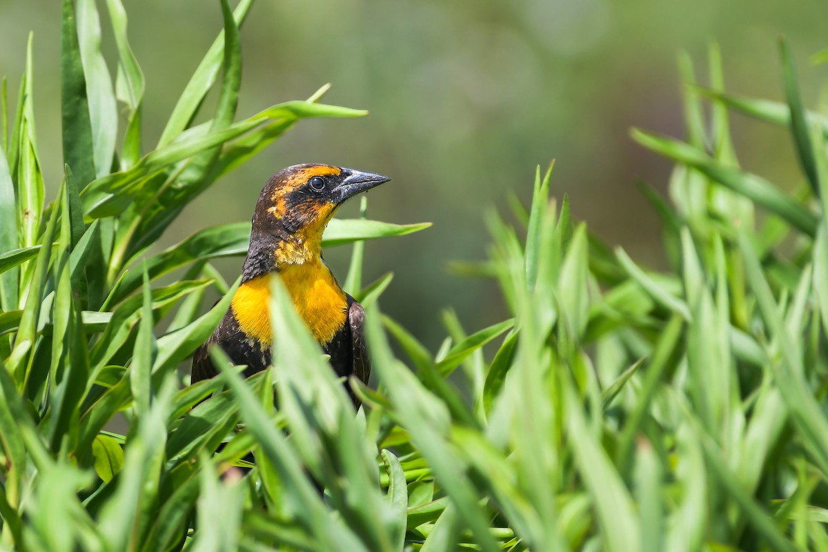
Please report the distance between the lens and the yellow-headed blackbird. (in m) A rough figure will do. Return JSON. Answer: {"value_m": 0.63}
